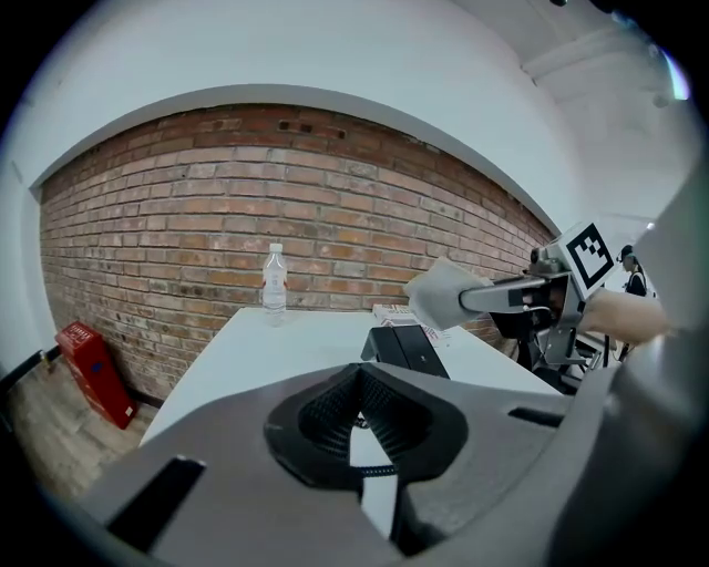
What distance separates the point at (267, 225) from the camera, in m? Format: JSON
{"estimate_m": 0.482}

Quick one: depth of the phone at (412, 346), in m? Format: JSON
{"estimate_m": 0.294}

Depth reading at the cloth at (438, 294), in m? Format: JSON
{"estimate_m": 0.215}

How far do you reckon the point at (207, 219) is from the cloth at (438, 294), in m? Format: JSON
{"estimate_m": 0.671}

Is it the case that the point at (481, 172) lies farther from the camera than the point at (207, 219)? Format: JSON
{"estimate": true}

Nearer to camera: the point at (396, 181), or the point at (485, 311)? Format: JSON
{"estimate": "point at (485, 311)"}

